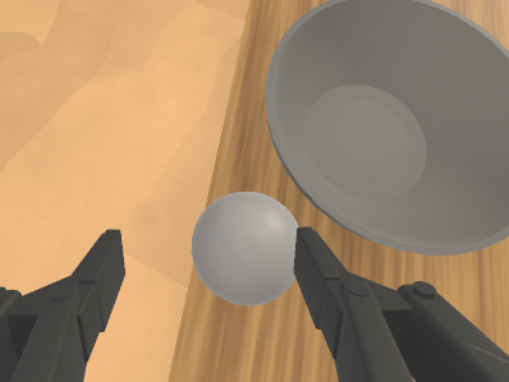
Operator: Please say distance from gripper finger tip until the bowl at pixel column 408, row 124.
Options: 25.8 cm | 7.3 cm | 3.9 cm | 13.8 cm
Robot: 13.8 cm
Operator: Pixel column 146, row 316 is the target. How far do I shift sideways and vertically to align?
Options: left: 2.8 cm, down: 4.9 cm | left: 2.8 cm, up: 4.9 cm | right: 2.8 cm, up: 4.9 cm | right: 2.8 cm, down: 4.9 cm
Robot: left: 2.8 cm, down: 4.9 cm
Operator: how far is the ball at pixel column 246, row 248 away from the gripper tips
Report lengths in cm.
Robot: 1.4 cm
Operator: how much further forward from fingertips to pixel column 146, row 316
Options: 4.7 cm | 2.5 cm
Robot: 2.5 cm
